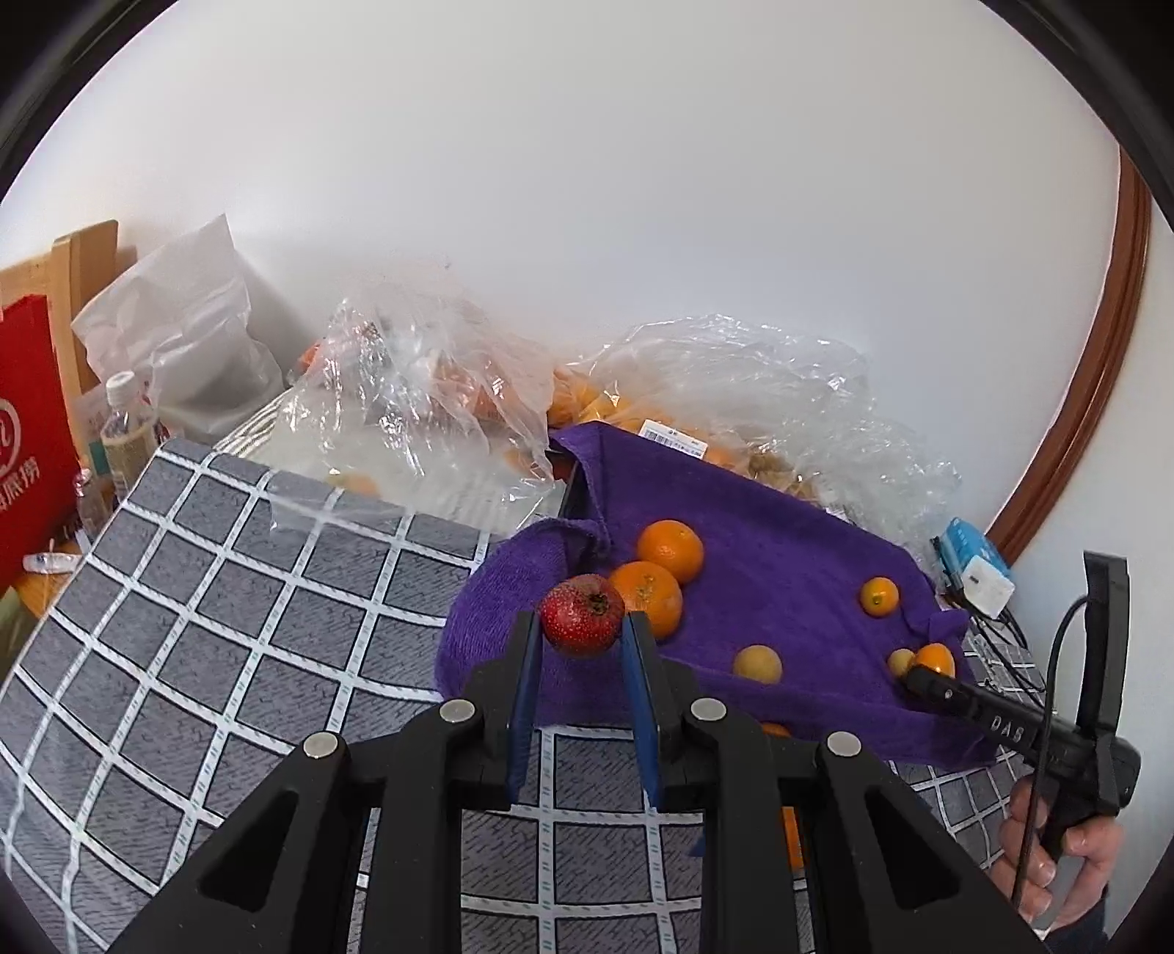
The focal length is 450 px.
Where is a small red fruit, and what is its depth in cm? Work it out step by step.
Location: (580, 614)
Opposite edges: (573, 577), (594, 656)
Size in pixels = √((594 - 573)² + (656 - 577)²) = 82 px
True size ≈ 2.2 cm
Distance from the camera = focal length × true size / size in pixels = 450 × 2.2 / 82 = 12.1 cm
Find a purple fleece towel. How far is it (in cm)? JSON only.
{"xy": [780, 581], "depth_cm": 30.0}
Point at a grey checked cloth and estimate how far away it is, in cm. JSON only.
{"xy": [205, 637], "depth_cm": 13.4}
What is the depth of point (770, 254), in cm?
36.3
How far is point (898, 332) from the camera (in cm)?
38.7
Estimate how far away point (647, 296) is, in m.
0.40
